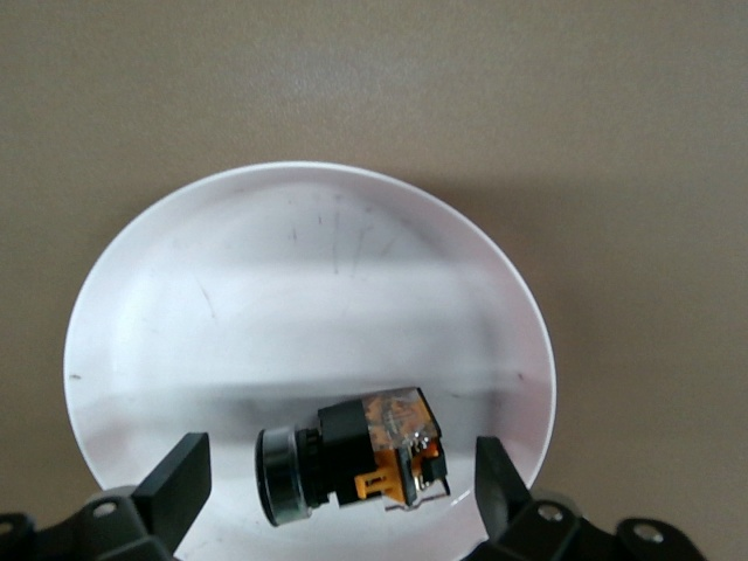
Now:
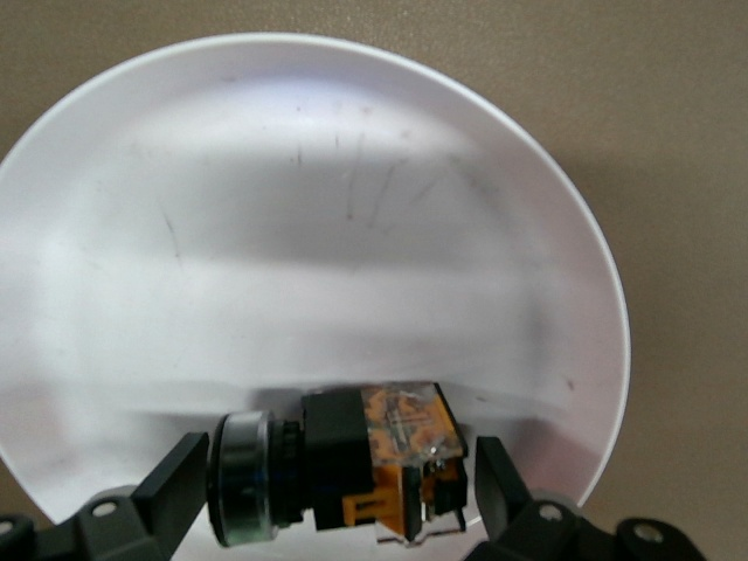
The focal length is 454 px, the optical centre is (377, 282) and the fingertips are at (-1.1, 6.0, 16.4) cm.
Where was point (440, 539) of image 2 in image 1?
[431, 502]
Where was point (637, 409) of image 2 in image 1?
[569, 390]
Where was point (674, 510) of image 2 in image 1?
[613, 465]
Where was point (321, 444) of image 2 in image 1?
[335, 441]
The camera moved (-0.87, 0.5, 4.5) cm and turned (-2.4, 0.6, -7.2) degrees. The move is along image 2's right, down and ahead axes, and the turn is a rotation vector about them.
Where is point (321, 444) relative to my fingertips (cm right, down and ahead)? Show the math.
In image 1: (335, 441)
Lens distortion: small
Corrected for the turn = (335, 441) rotated by (2.4, -0.6, 7.2) degrees = (313, 413)
Shift in y = 413 - 444 = -31 px
Pixels from centre = 413 - 282 = 131 px
Depth = (focal length * move down - pixels from centre * move ahead) / shift = (454 * 0.5 - 131 * 4.5) / (-31) = (227 - 589.5) / (-31) = -362.5 / (-31) = 11.7 cm
Right of the camera = (x - centre x) * depth / focal length = (321 - 377) * 11.7 / 454 = -1.4 cm
Down from the camera = (y - centre y) * depth / focal length = (444 - 282) * 11.7 / 454 = 4.2 cm
From the fingertips = (right, down, depth) - fingertips = (-1.4, 4.2, 11.7) - (-1.1, 6.0, 16.4) = (-0.3, -1.8, -4.7) cm
If I closed now, would that point be between the fingertips? no
